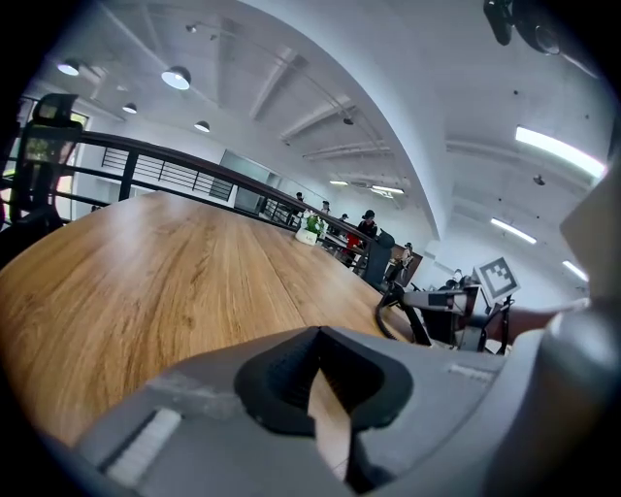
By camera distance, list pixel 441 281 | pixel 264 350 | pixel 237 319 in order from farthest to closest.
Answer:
pixel 441 281 → pixel 237 319 → pixel 264 350

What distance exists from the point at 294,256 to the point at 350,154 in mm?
4417

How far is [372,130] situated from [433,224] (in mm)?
2422

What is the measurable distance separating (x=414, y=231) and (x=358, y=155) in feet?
9.221

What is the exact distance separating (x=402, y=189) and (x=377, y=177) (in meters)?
0.860

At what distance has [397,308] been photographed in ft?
1.714

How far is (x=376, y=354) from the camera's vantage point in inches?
2.42

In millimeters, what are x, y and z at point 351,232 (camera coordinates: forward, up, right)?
(1476, 193, 396)

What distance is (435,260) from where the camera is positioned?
3453 millimetres

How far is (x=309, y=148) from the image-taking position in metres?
4.507

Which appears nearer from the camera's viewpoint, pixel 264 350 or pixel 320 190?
pixel 264 350

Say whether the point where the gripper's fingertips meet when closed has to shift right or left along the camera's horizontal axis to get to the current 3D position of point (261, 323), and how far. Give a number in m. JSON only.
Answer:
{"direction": "left", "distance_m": 0.088}

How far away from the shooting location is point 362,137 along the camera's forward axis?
285.3 cm

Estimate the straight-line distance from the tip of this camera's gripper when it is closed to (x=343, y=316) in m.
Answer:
0.242

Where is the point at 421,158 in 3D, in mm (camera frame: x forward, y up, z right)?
(1551, 1277, 1491)

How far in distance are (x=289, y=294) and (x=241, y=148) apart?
18.923ft

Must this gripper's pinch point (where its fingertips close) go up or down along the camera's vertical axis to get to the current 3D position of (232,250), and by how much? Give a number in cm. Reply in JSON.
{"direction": "up", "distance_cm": 5.4}

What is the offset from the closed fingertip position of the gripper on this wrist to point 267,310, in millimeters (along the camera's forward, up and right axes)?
(128, -49, -88)

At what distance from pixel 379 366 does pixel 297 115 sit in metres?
4.753

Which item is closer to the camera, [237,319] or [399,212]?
[237,319]

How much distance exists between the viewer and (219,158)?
4022 millimetres

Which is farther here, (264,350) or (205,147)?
(205,147)

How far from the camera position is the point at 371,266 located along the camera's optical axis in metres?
1.469

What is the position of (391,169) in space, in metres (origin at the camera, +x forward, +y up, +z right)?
(3.325, 2.172, 2.070)

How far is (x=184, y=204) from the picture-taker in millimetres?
522

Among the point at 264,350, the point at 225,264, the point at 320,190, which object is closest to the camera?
the point at 264,350

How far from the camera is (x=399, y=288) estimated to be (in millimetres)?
412
